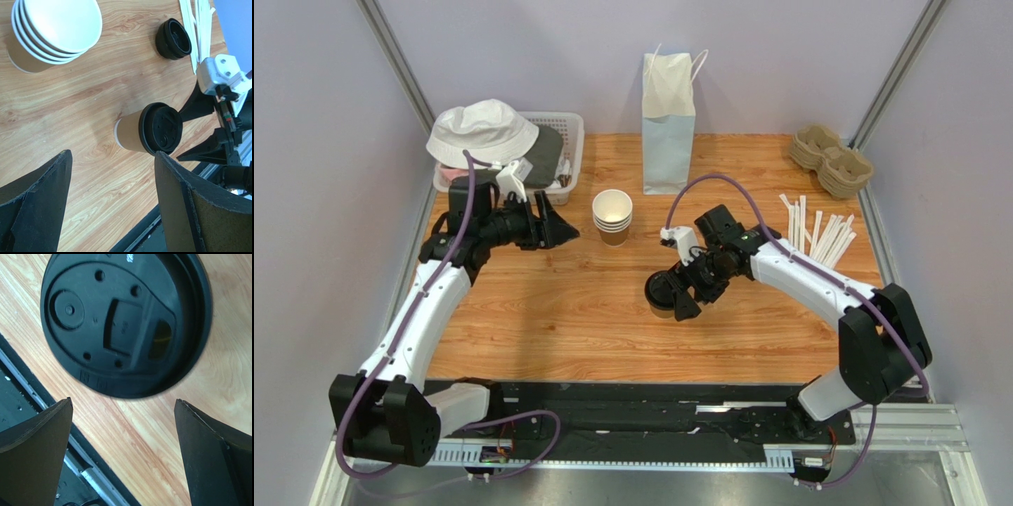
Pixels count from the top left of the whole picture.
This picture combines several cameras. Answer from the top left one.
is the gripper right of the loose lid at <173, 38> nope
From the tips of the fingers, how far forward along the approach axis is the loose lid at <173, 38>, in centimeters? 40.4 centimeters
